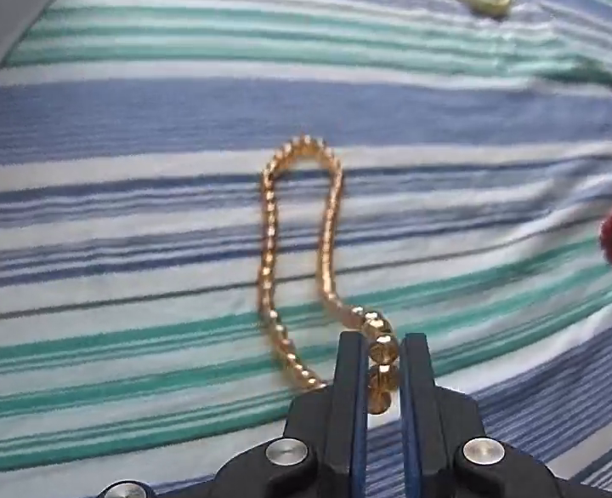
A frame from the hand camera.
From where the camera stands, is point <267, 431> or point <480, 113> closer?
point <267, 431>
If I'm looking through this camera, how far away is point <295, 194>?
26.3 centimetres
Looking at this photo, would you say point <136, 373> is nearer to the camera than point <252, 37>?
yes
How far into the scene is point <442, 374>, counting from the camera?
23.9 centimetres
I want to know how far point <90, 194> is from the camera.
22.8 centimetres
